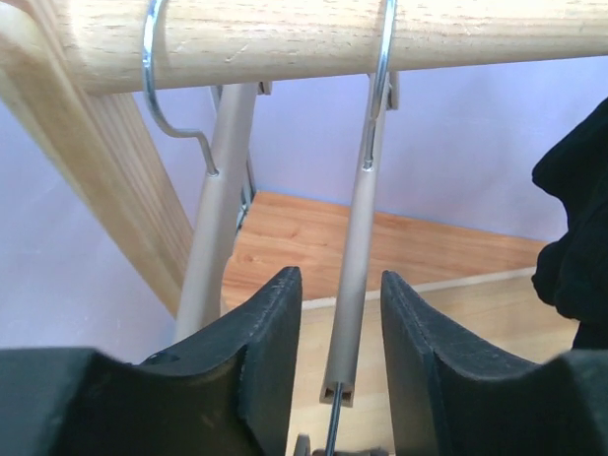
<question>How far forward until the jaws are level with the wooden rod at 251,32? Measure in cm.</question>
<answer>approximately 3.5 cm</answer>
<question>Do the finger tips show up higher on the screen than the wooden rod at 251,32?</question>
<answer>no</answer>
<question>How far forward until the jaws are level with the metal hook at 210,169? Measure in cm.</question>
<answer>approximately 4.4 cm</answer>
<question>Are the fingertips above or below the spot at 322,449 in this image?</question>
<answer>above</answer>
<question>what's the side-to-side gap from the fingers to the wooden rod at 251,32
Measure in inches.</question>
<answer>left by 1.0 in</answer>
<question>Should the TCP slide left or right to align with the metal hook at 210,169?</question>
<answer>left</answer>
